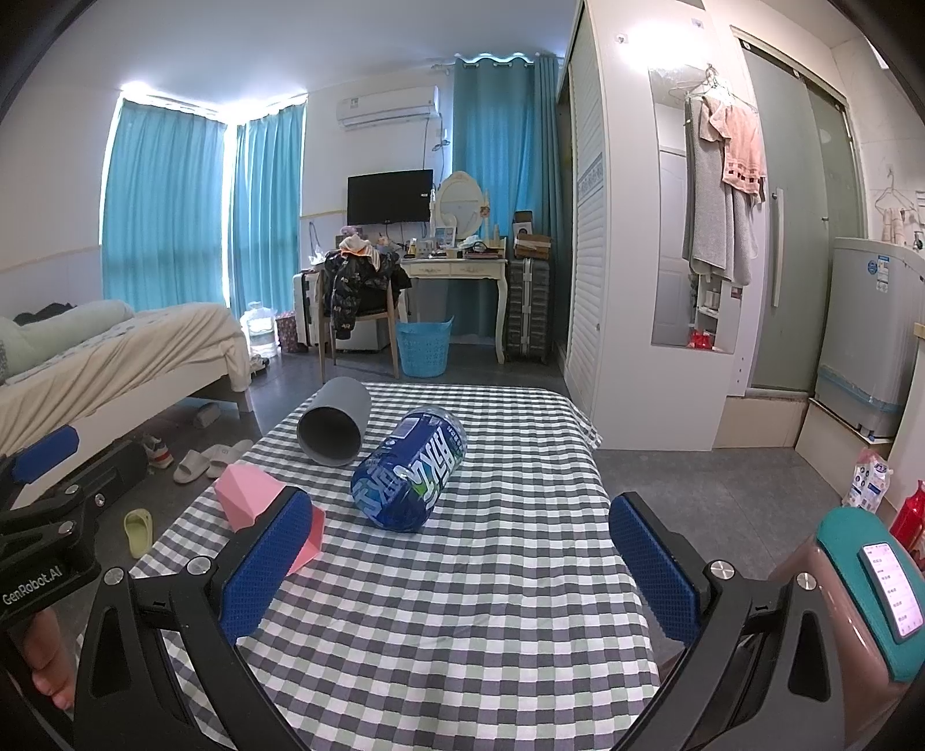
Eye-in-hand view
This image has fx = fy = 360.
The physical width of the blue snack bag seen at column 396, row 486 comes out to 60mm.
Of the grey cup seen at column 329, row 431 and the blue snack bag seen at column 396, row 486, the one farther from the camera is the grey cup.
